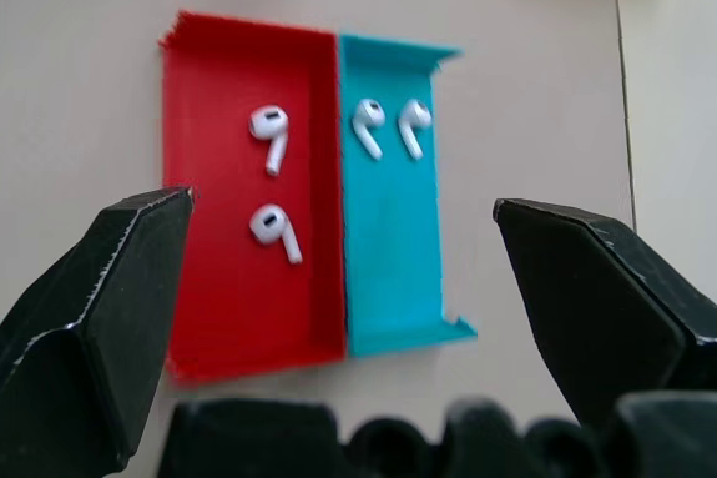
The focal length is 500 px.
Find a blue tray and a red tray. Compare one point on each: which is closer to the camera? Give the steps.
Blue tray: pixel (394, 258), depth ≈ 25.4 cm
Red tray: pixel (256, 312), depth ≈ 22.3 cm
Comparison: 22.3 < 25.4
Answer: red tray
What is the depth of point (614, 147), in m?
0.34
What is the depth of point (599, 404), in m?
0.07
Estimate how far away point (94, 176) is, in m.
0.21
